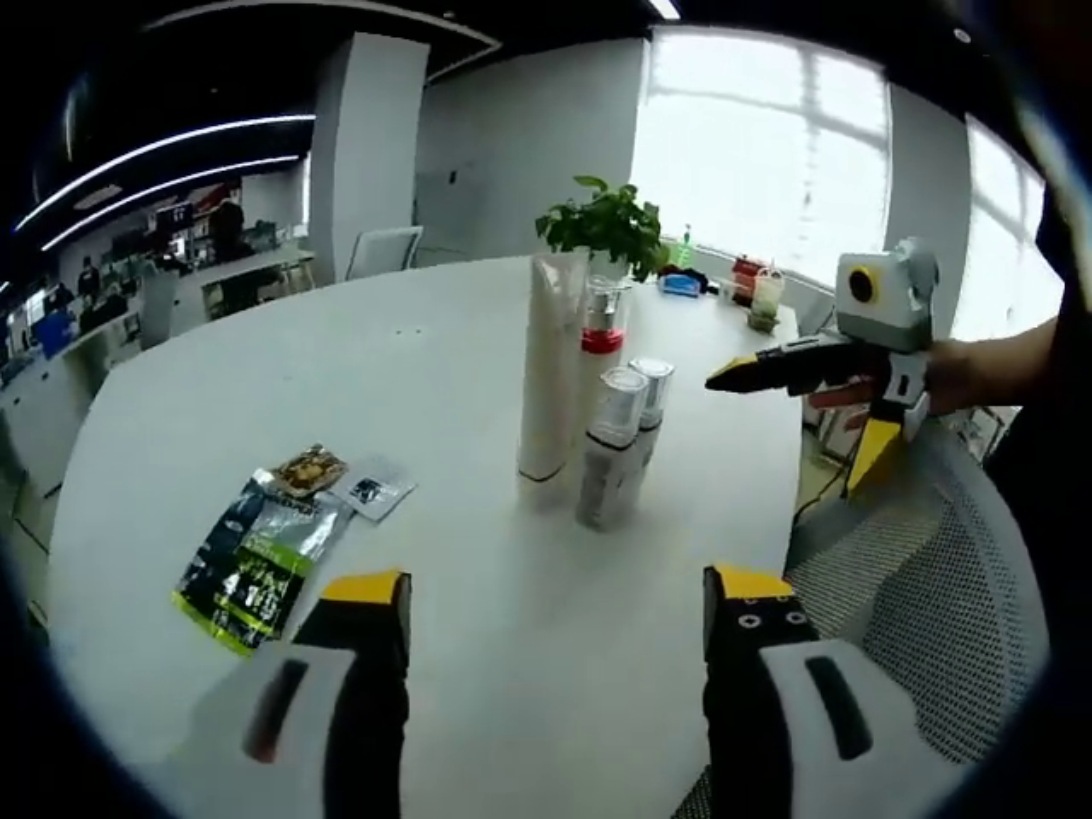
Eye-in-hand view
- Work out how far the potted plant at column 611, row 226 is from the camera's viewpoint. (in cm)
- about 86.1 cm
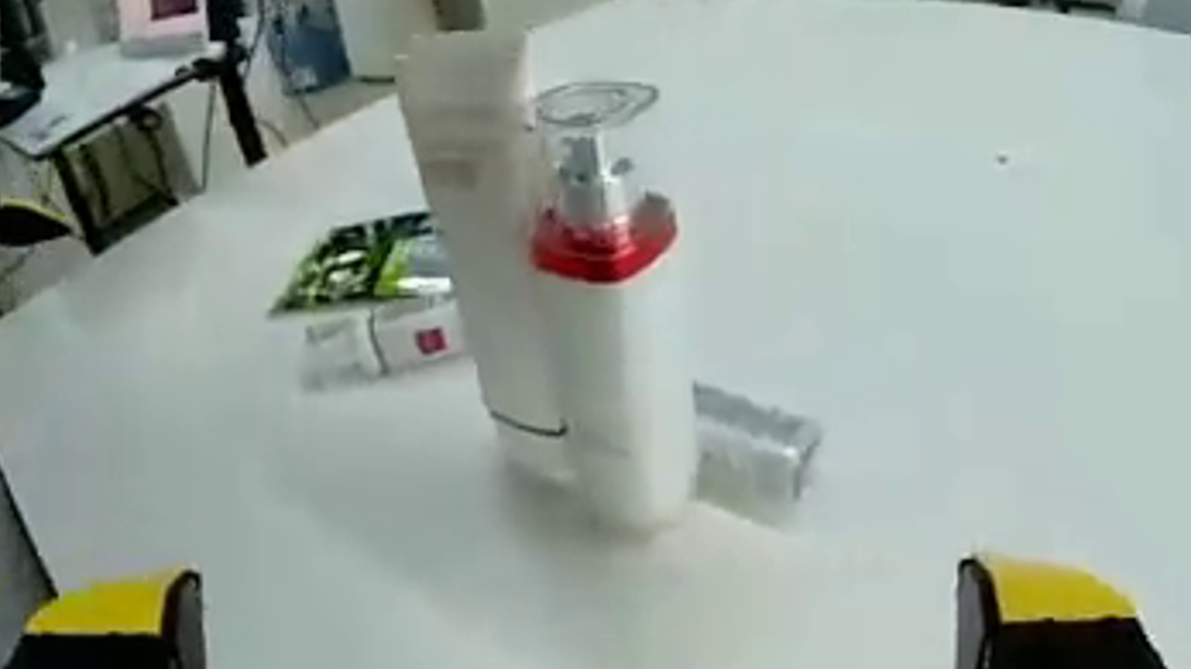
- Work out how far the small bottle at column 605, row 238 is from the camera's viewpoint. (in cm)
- about 21.1 cm
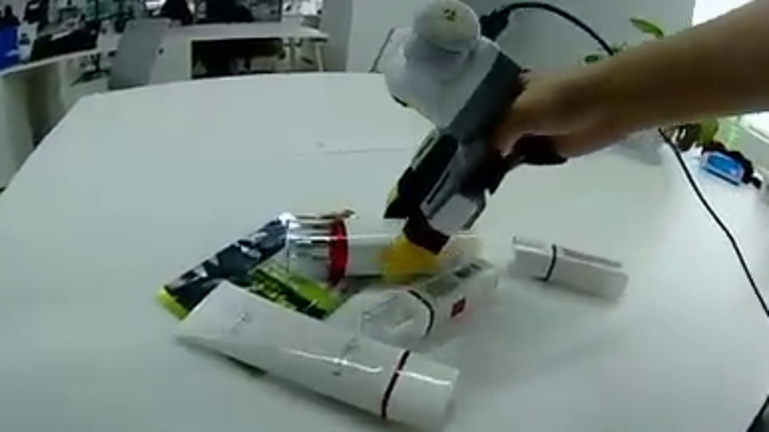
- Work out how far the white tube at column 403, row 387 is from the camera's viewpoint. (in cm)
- about 23.1 cm
